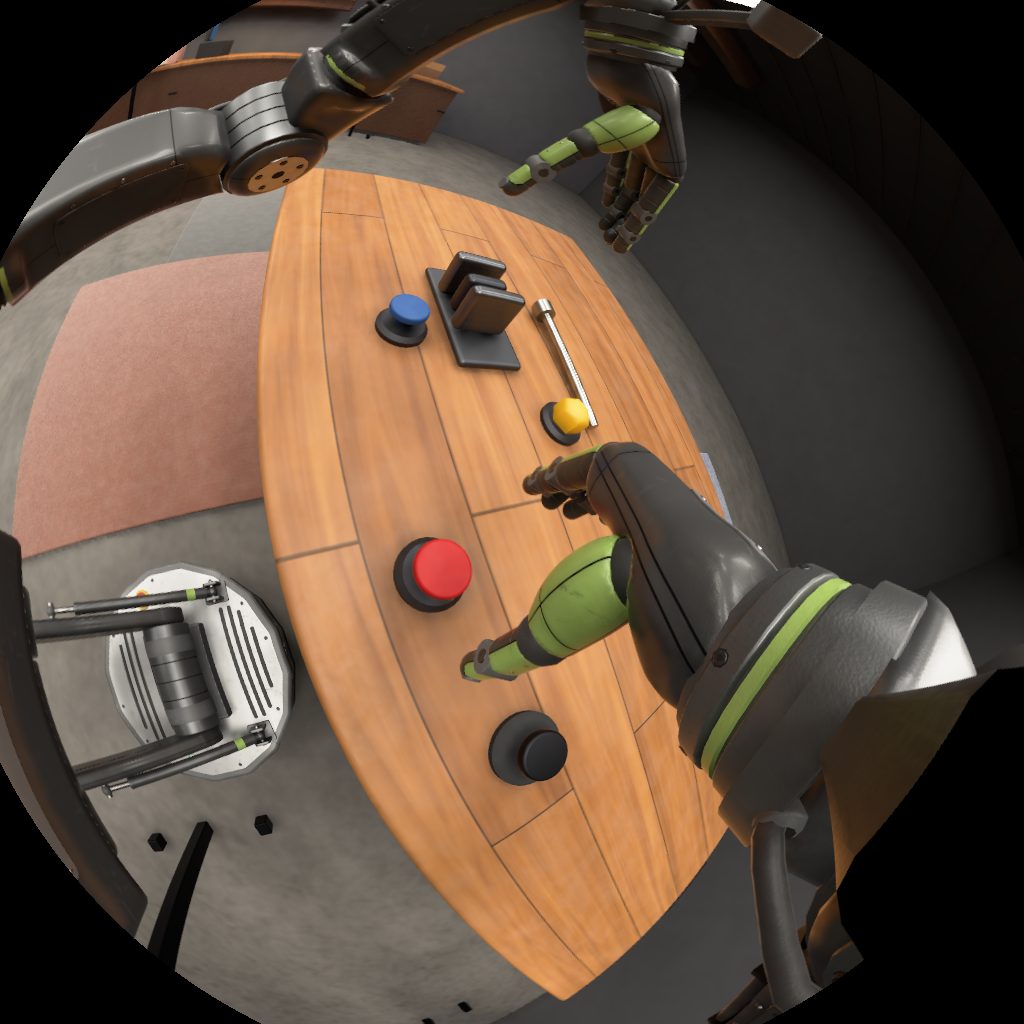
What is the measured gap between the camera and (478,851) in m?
0.244

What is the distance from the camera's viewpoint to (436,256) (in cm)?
50.8

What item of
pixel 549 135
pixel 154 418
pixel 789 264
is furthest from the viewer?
pixel 549 135

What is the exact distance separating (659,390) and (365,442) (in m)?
0.755

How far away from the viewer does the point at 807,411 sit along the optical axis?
10.935 feet

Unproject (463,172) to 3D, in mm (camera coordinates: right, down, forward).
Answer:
(-558, -3907, 2544)

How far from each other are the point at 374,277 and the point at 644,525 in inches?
21.54

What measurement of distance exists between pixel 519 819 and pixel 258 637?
0.644m

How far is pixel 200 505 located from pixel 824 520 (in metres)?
5.927

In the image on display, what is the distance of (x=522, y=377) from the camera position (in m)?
0.510

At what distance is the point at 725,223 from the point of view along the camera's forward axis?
10.716 feet

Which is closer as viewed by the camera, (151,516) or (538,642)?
(538,642)

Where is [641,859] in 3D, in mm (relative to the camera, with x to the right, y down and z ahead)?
(218, 584, 334)

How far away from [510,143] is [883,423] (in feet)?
23.781

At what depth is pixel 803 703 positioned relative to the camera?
34mm

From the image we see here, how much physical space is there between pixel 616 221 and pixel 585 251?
4.184 m

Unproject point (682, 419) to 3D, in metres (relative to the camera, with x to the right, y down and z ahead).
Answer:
(0.462, -0.250, 0.829)

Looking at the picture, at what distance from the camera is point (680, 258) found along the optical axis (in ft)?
13.455

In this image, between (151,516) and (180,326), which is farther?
(180,326)

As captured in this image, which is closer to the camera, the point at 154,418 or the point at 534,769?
the point at 534,769

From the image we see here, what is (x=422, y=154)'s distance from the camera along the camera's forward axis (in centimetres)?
230.3

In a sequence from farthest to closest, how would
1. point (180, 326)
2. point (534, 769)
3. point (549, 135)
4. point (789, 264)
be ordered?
1. point (549, 135)
2. point (789, 264)
3. point (180, 326)
4. point (534, 769)

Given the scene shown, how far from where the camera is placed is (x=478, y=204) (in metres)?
0.695
